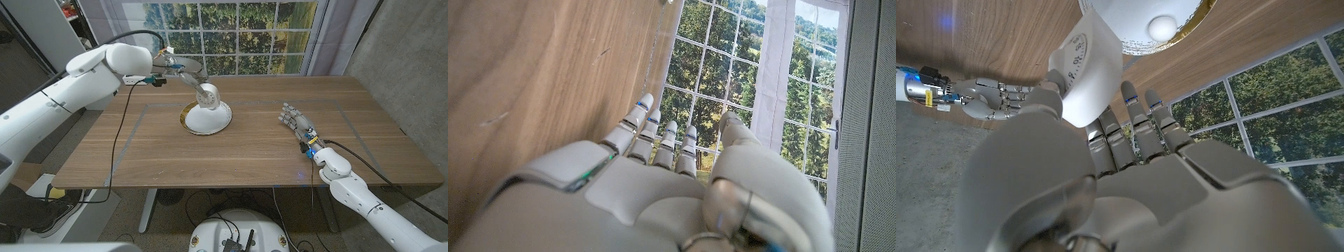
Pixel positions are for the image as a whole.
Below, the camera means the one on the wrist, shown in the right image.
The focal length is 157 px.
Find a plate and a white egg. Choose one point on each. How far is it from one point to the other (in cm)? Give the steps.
Plate: pixel (1184, 24), depth: about 34.3 cm
White egg: pixel (1163, 29), depth: about 32.0 cm
Offset in the image plane: about 5.8 cm
Depth offset = 34.3 - 32.0 = 2.3 cm
Straight-line distance = sqrt(offset in the image plane^2 + depth offset^2) = sqrt(5.8^2 + 2.3^2) = 6.2 cm
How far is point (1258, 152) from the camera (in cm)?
43.1
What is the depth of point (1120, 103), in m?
0.633
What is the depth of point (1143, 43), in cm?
38.0
